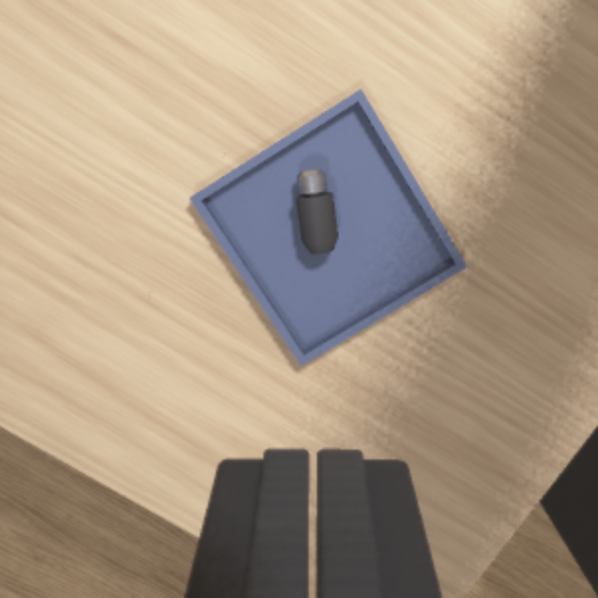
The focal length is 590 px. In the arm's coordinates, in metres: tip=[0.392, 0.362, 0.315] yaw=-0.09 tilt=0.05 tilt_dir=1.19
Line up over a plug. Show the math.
Plug: at (315, 212)
Where the gripper would land: (307, 236)
Error right in the picture ~ 0.005 m
Error up in the picture ~ 0.012 m
Picture right, in the arm's axes = (cos(yaw), sin(yaw)) = (cos(-0.09), sin(-0.09)) = (0.996, -0.090)
Picture up, in the arm's axes = (-sin(yaw), cos(yaw)) = (0.090, 0.996)
Move = error right * picture right + error up * picture up = 0.005 * (0.996, -0.090) + 0.012 * (0.090, 0.996) = (0.006, 0.012) m
Goal = tip + move = (0.392, 0.362) + (0.006, 0.012) = (0.398, 0.374) m
Distance to move = sqrt(0.006**2 + 0.012**2) = 0.013 m
Lined up before the move (within 0.02 m)? 0.013 < 0.02, so yes
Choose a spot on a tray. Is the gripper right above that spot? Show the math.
Tray: at (371, 226)
Where the gripper would land: (307, 236)
Error right in the picture ~ 0.036 m
Error up in the picture ~ 0.001 m
Picture right, in the arm's axes = (cos(yaw), sin(yaw)) = (cos(-0.09), sin(-0.09)) = (0.996, -0.090)
Picture up, in the arm's axes = (-sin(yaw), cos(yaw)) = (0.090, 0.996)
Move = error right * picture right + error up * picture up = 0.036 * (0.996, -0.090) + 0.001 * (0.090, 0.996) = (0.036, -0.002) m
Goal = tip + move = (0.392, 0.362) + (0.036, -0.002) = (0.428, 0.360) m
Distance to move = sqrt(0.036**2 + (-0.002)**2) = 0.036 m
Lined up (within 0.02 m)? 0.036 >= 0.02, so no
